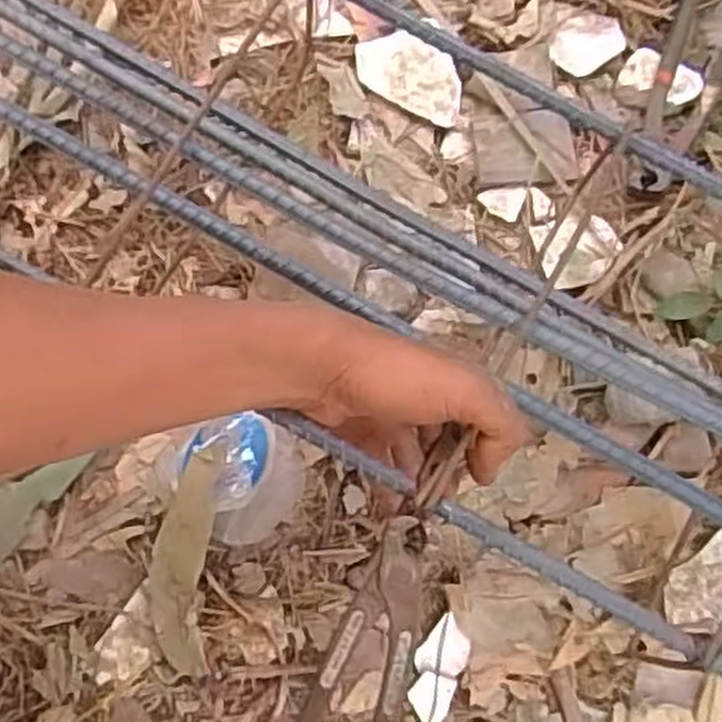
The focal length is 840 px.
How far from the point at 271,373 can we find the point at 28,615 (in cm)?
26.7

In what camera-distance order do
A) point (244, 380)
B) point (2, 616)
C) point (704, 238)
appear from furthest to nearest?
point (704, 238) > point (2, 616) > point (244, 380)

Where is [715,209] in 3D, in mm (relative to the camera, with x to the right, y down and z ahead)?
(258, -110, 621)

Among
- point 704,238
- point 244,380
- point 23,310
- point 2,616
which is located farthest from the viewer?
point 704,238

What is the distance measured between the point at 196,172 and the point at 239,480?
0.227 metres

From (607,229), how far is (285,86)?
257mm

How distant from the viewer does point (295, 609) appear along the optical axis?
532mm

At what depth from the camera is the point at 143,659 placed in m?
0.517

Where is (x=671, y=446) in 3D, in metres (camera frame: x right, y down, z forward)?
(0.210, 0.058, 0.576)

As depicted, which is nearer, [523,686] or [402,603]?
[402,603]

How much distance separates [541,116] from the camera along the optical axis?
2.058 feet

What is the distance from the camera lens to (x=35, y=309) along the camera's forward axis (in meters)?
0.308

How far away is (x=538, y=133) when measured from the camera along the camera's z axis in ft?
2.025

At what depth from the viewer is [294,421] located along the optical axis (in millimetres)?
411

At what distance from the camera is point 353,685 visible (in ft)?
1.722

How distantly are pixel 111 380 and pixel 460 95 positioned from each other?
40.1 centimetres

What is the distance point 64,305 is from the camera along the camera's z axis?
1.044 feet

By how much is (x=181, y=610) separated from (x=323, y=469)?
12.5 cm

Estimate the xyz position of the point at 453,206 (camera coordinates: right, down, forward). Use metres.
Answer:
(0.067, -0.112, 0.611)

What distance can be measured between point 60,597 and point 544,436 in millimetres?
327

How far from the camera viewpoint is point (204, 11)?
0.630 m

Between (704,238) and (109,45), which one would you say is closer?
(109,45)

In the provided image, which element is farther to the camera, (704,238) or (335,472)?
(704,238)
